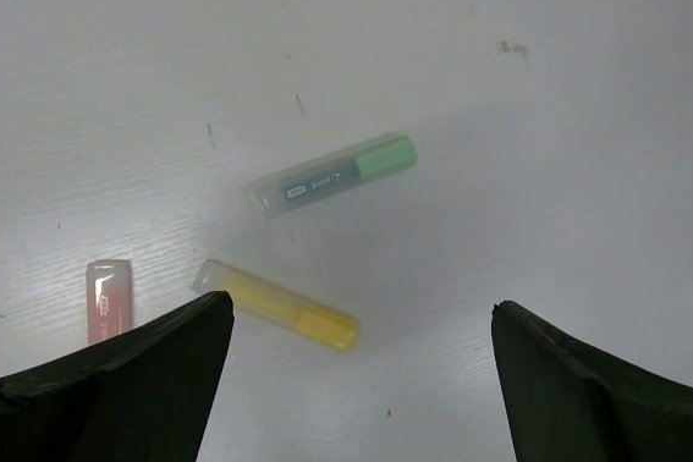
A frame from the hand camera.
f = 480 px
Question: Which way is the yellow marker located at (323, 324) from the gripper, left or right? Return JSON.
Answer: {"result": "left"}

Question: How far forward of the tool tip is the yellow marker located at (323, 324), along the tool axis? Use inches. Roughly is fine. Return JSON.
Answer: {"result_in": 4}

